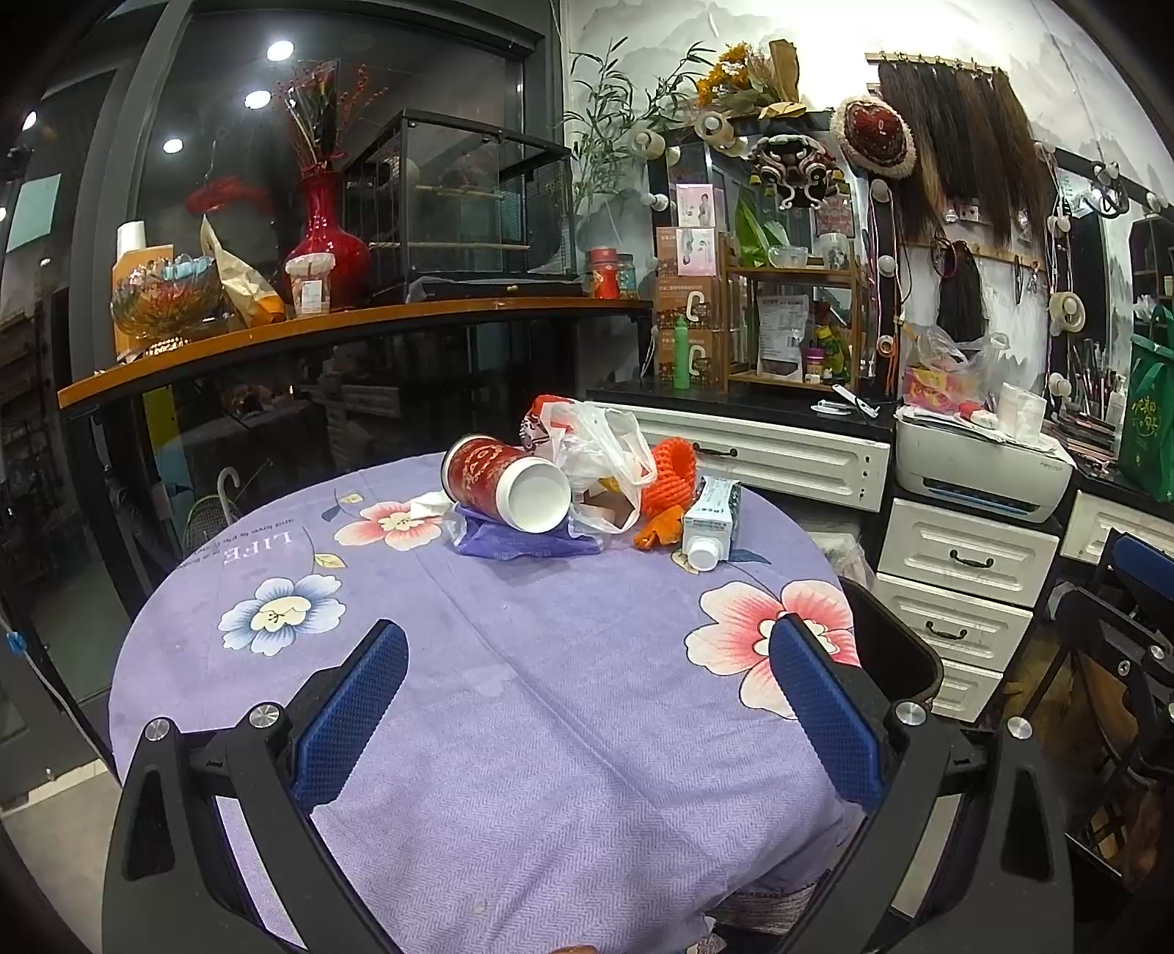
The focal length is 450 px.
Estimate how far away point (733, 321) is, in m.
1.17
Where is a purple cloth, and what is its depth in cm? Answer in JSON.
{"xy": [556, 780], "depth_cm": 20.3}
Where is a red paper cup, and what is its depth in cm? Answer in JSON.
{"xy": [486, 475], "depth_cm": 39.7}
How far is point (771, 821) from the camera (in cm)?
16.6
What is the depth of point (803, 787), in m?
0.18
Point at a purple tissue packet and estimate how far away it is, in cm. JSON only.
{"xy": [478, 534], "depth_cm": 43.5}
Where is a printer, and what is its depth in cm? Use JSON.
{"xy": [947, 459], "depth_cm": 64.5}
